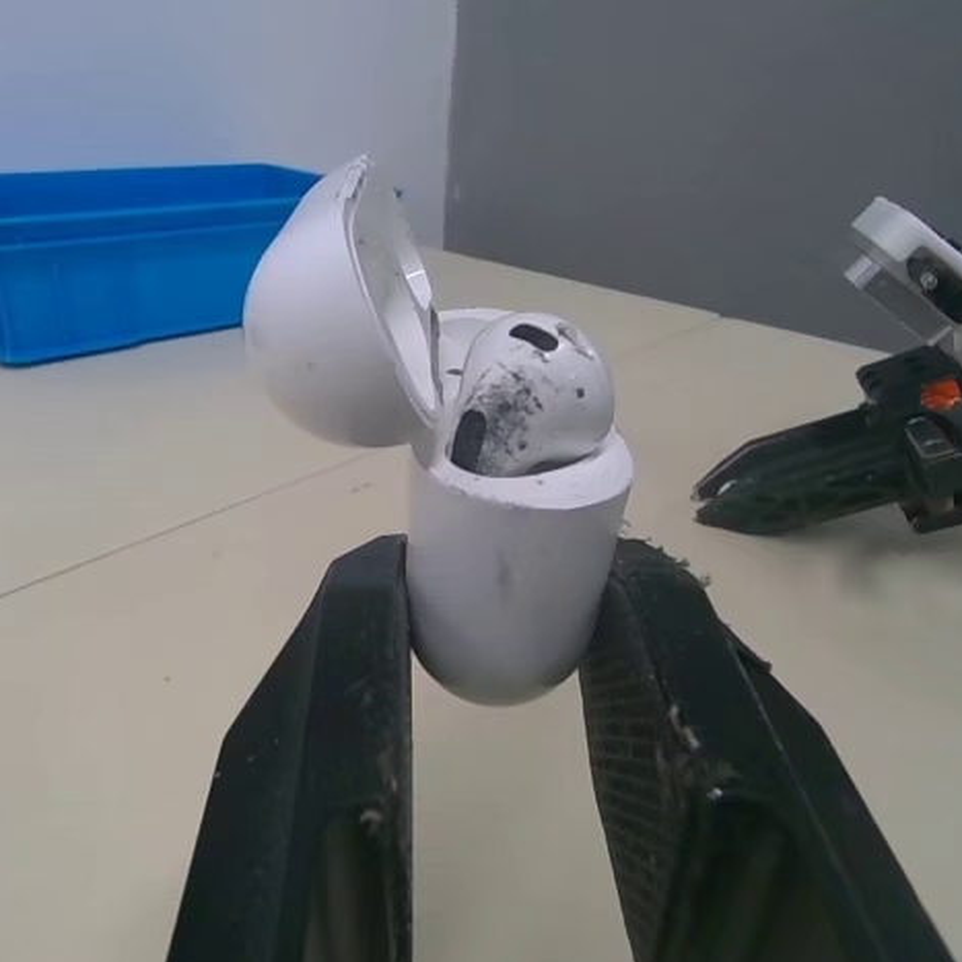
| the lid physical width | 18 millimeters |
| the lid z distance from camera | 65 millimeters |
